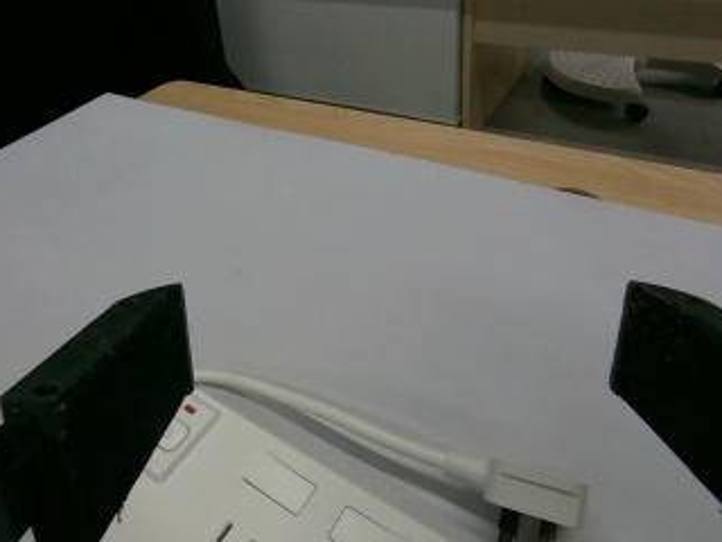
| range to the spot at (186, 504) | 19.7 cm |
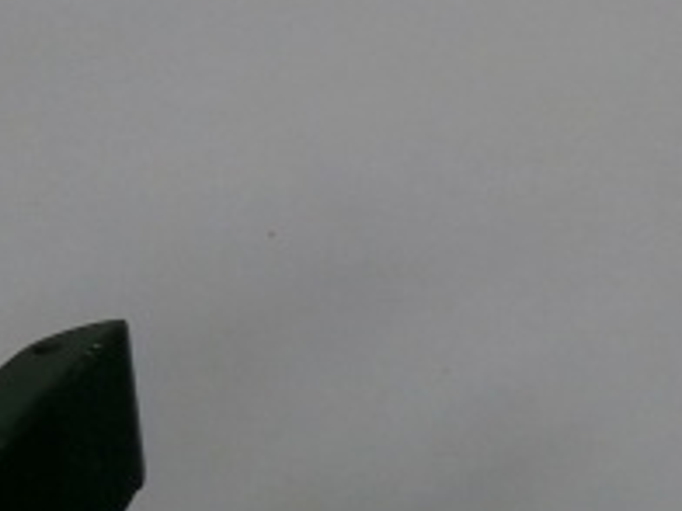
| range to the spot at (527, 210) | 21.3 cm |
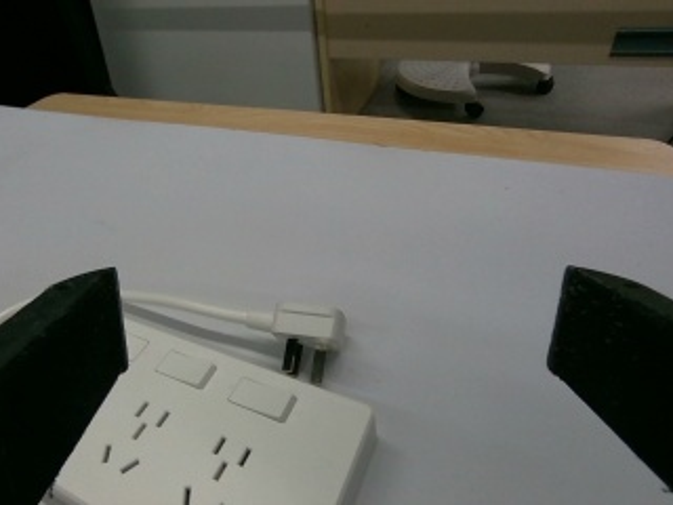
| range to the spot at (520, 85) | 190.2 cm |
